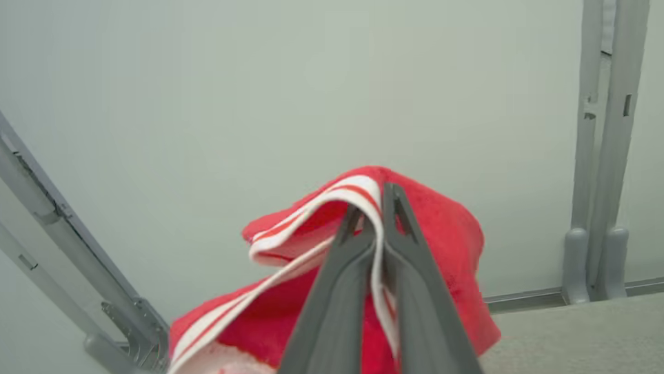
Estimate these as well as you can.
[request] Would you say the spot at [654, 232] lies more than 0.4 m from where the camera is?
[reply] Yes.
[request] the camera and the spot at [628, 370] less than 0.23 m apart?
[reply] No.
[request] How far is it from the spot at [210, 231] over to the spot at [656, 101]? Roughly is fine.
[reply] 0.82 m.
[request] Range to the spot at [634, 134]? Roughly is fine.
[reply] 0.46 m.
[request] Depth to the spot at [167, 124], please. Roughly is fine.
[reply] 0.62 m.
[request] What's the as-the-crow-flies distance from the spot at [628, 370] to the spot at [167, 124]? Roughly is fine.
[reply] 0.72 m.
